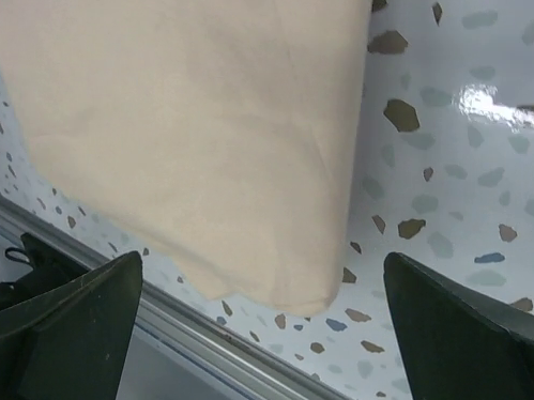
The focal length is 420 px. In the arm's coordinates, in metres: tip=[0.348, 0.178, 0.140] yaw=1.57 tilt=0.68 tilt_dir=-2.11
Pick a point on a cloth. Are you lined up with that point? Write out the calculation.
Cloth: pixel (185, 81)
Going straight down, the gripper lands at: (344, 188)
Error right in the picture ≈ -0.092 m
Error up in the picture ≈ 0.037 m
Picture right, in the arm's axes = (cos(yaw), sin(yaw)) = (cos(1.57), sin(1.57)) = (0.001, 1.000)
Picture up, in the arm's axes = (-sin(yaw), cos(yaw)) = (-1.000, 0.001)
Move = error right × picture right + error up × picture up = -0.092 × (0.001, 1.000) + 0.037 × (-1.000, 0.001) = (-0.037, -0.092) m
Goal = tip + move = (0.348, 0.178) + (-0.037, -0.092) = (0.311, 0.086) m
Distance to move = √((-0.037)² + (-0.092)²) = 0.099 m
Lined up (within 0.02 m)? 0.099 ≥ 0.02, so no
